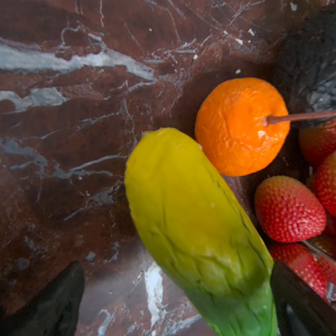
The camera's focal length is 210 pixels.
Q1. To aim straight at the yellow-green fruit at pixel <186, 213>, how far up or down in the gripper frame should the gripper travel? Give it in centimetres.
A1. In the gripper frame, the vertical correction needed to align with the yellow-green fruit at pixel <186, 213> is 3.0 cm up.

